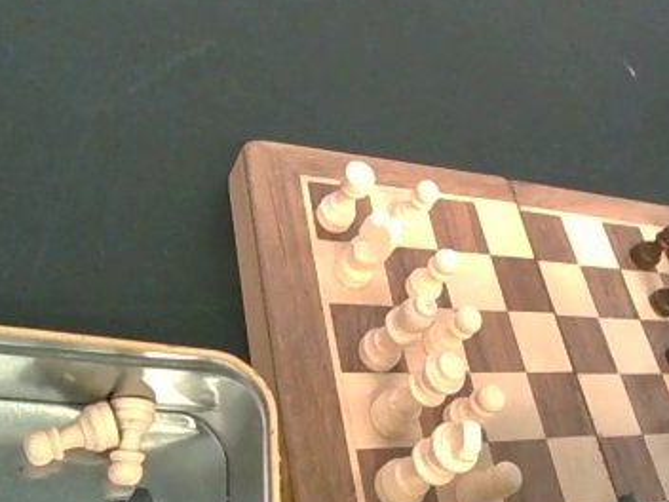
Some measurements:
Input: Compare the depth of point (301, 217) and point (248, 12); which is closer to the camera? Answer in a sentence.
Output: Point (301, 217) is the nearer one.
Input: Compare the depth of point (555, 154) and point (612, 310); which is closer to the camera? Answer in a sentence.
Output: Point (612, 310) is the nearer one.
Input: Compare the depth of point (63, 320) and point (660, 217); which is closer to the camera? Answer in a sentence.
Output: Point (63, 320) is the nearer one.
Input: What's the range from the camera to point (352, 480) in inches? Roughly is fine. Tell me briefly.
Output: Estimated at 10 inches.
